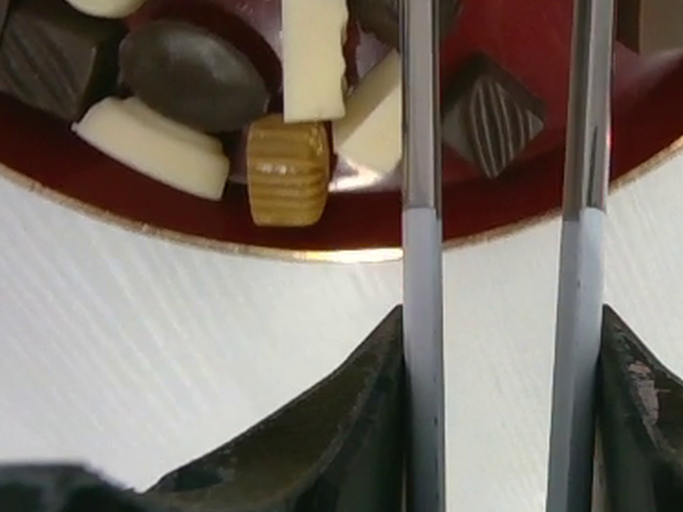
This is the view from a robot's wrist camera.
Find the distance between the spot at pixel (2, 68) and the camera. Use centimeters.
The depth is 22.0 cm.
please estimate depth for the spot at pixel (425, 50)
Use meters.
It's about 0.116 m away.
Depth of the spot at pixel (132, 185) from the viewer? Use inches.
Its depth is about 9.0 in.
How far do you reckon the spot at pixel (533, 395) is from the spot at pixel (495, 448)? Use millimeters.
roughly 25 mm
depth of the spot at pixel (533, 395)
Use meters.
Looks like 0.267 m.
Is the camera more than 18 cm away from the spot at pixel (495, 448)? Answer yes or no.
Yes
